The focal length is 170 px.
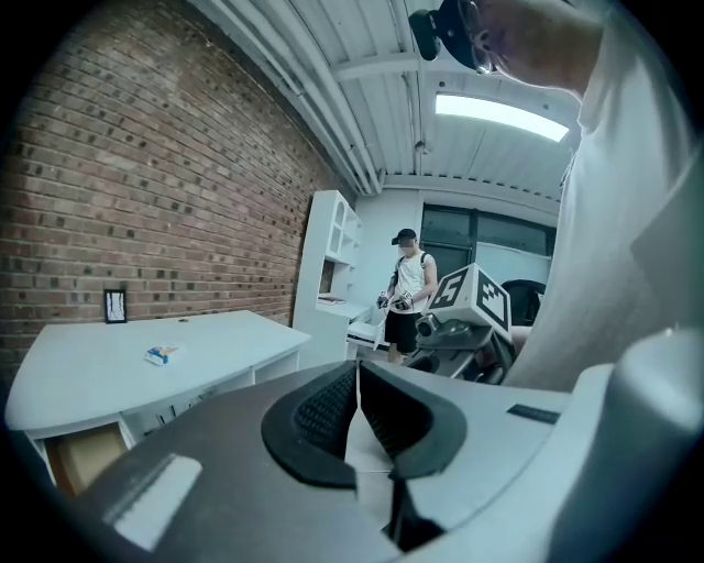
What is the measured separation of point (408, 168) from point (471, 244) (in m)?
1.67

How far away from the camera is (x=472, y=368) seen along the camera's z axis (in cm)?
12.6

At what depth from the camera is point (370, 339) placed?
1373 mm

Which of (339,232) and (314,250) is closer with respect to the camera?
(314,250)

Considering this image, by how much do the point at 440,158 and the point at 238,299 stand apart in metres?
2.91

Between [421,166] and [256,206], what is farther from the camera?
[421,166]

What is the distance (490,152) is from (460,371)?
8.928ft

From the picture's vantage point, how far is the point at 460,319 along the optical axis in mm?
151

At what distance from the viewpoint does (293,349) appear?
0.78 meters

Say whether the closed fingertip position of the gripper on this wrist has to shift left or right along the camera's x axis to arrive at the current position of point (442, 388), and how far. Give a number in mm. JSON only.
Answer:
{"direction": "right", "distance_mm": 34}

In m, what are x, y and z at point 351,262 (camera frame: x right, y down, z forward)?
(-0.046, -0.236, 2.268)

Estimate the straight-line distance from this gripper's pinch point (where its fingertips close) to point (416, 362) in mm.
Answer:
100

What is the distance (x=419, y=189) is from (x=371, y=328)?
7.767 feet

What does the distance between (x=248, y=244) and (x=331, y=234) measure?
0.76 metres

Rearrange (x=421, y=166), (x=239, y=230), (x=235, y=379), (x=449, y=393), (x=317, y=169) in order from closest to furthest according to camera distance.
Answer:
(x=449, y=393), (x=235, y=379), (x=239, y=230), (x=317, y=169), (x=421, y=166)

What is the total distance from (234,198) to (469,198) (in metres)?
3.13

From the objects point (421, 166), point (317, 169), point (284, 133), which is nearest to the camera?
point (284, 133)

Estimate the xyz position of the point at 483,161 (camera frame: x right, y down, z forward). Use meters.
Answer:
(1.771, -1.634, 1.656)

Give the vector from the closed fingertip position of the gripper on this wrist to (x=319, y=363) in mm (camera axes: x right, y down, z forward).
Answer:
(-351, 768, 1393)

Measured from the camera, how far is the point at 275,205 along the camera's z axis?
4.055 feet

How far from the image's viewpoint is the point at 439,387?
67mm

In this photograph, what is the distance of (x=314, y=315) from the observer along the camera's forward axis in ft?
5.01

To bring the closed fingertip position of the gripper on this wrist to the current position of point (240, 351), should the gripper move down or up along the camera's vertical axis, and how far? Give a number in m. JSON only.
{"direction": "down", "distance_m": 0.252}

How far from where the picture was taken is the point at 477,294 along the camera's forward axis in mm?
136

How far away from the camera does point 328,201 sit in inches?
60.49

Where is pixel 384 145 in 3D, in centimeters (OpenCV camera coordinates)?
(40.6, -183.5, 190.1)

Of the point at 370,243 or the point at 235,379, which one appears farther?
the point at 370,243
